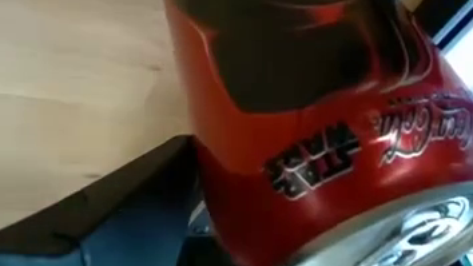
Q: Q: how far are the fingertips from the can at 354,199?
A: Around 3.9 cm.
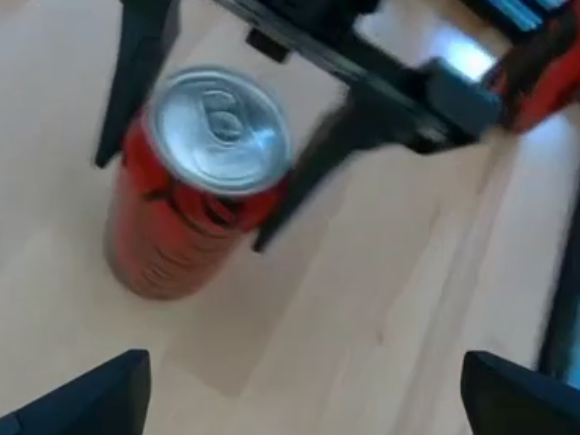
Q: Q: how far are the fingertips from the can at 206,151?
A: Around 10.5 cm.
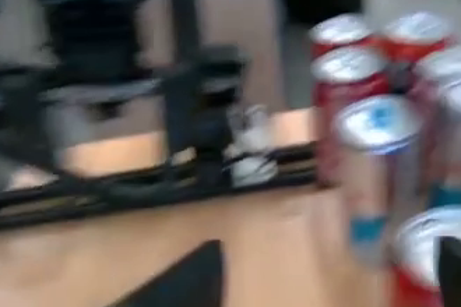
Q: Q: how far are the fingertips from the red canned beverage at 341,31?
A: Around 32.5 cm.
